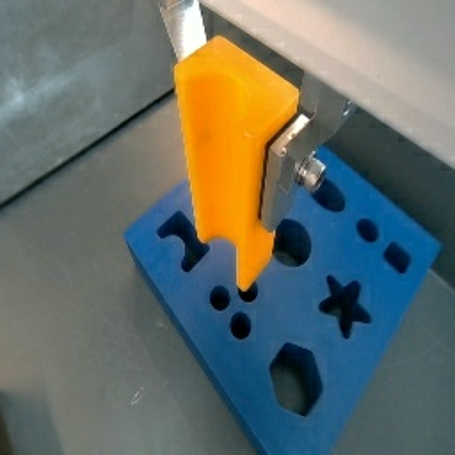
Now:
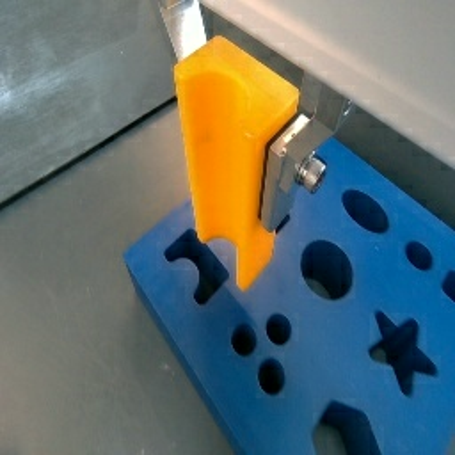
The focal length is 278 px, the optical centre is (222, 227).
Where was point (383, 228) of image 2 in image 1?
[340, 208]
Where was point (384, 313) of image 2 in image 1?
[334, 277]
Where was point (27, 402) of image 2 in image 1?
[49, 352]
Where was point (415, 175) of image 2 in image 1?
[373, 161]
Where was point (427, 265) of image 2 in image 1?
[374, 238]
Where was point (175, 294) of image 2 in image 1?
[165, 263]
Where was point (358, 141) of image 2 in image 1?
hidden
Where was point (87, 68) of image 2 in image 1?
[89, 69]
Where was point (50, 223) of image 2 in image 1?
[61, 208]
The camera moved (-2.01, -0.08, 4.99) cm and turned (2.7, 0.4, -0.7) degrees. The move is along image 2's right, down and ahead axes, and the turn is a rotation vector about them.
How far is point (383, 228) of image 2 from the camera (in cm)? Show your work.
Match in image 1: (340, 208)
Lens distortion: small
With the camera's turn undone = (340, 208) rotated by (-2.7, -0.4, 0.7) degrees = (338, 223)
Parallax in x = 338 - 383 = -45 px
Pixels from centre = 338 - 222 = 116 px
Depth = (focal length * move right - pixels from centre * move ahead) / parallax = (278 * (-2.01) - 116 * 4.99) / (-45) = (-558.78 - 578.84) / (-45) = -1137.62 / (-45) = 25.3 cm
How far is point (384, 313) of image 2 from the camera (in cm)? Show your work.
Match in image 1: (334, 277)
Lens distortion: small, but non-square pixels can throw off triangulation
Estimated depth: about 21.0 cm
